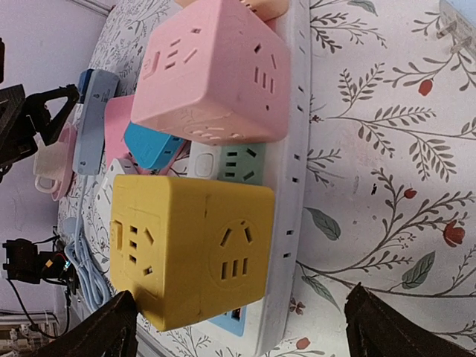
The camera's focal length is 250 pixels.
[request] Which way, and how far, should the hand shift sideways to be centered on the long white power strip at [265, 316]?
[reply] 1.2 centimeters to the right
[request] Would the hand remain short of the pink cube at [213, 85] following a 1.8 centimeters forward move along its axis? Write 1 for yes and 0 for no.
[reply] 1
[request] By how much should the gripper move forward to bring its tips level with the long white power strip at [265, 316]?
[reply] ~1.6 centimeters
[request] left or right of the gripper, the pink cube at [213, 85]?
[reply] left
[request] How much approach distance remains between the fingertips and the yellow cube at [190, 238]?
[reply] ~0.7 centimeters
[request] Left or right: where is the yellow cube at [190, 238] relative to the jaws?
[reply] left
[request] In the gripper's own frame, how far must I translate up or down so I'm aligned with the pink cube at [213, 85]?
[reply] 8.0 centimeters up
